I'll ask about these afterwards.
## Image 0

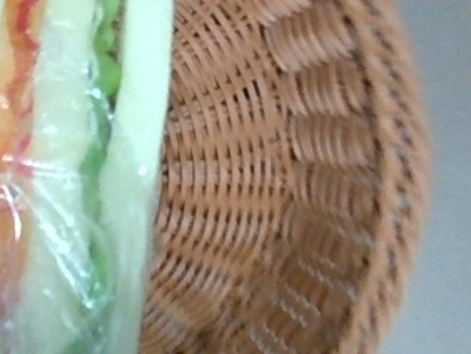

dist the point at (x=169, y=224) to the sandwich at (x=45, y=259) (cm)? approximately 15.6 centimetres
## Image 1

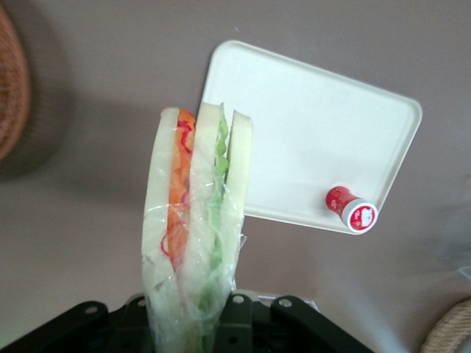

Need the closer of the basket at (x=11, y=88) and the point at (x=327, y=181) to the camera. the basket at (x=11, y=88)
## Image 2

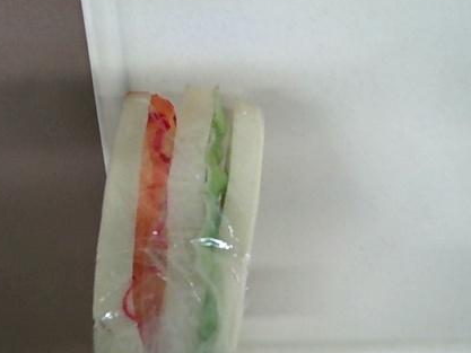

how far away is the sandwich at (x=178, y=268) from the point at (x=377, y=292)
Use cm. approximately 13.8 centimetres
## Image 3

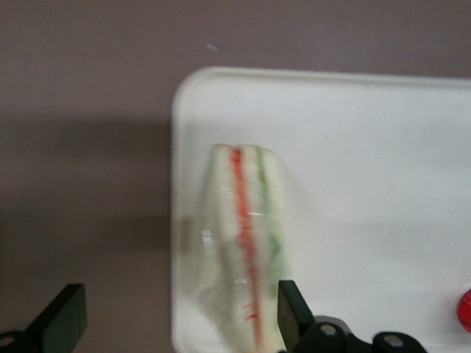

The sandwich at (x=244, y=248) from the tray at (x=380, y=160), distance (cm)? approximately 14.2 centimetres
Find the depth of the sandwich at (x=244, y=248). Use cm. approximately 22.2 centimetres
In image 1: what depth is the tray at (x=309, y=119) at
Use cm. approximately 47.2 centimetres
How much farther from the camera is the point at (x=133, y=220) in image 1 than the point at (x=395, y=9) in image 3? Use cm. 23.0 centimetres
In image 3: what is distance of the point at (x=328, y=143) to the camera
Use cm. approximately 27.3 centimetres
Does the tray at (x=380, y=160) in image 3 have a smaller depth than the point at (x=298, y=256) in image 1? yes
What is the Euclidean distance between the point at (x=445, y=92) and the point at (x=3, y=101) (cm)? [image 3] approximately 35.8 centimetres
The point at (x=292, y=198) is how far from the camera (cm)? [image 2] approximately 20.6 centimetres
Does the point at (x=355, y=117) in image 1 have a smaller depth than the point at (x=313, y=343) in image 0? no
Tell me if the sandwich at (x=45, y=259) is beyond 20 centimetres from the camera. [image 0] no
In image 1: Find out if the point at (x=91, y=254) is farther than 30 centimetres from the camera yes
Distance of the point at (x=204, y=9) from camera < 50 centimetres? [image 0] yes
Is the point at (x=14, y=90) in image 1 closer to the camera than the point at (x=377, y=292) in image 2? no
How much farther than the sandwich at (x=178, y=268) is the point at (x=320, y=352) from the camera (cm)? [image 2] approximately 11.2 centimetres
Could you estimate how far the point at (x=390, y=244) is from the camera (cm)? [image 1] approximately 58.9 centimetres
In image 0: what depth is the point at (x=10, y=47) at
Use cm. approximately 12.4 centimetres
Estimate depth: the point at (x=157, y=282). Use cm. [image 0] approximately 28.1 centimetres
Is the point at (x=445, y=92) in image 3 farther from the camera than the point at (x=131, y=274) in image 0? yes
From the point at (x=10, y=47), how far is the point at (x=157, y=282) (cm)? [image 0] approximately 17.2 centimetres
